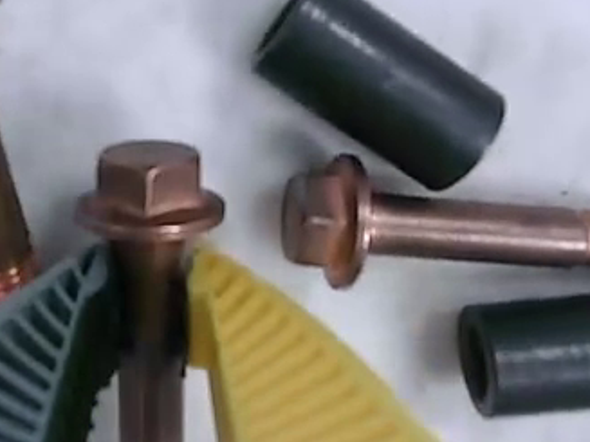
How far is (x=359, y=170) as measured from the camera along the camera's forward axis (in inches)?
4.53

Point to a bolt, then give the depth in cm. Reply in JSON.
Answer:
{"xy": [148, 197], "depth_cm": 10.5}

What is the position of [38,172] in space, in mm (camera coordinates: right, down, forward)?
(-37, -7, 117)

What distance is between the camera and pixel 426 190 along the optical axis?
0.415ft

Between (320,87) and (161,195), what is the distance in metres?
0.025

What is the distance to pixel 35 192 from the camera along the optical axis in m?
0.117

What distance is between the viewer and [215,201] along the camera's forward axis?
11.1 centimetres

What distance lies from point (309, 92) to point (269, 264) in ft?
0.098

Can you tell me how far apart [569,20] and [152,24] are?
5.9 cm

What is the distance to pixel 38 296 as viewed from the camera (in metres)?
0.107

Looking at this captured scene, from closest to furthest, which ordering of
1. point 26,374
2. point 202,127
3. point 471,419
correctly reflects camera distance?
point 26,374
point 202,127
point 471,419

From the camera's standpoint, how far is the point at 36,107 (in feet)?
0.372

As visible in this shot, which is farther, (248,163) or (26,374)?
(248,163)

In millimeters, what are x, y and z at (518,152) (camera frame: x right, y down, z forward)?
(33, -10, 126)

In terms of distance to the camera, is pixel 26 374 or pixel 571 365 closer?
pixel 26 374

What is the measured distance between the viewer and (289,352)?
104 millimetres

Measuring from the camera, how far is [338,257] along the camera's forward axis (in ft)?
0.379
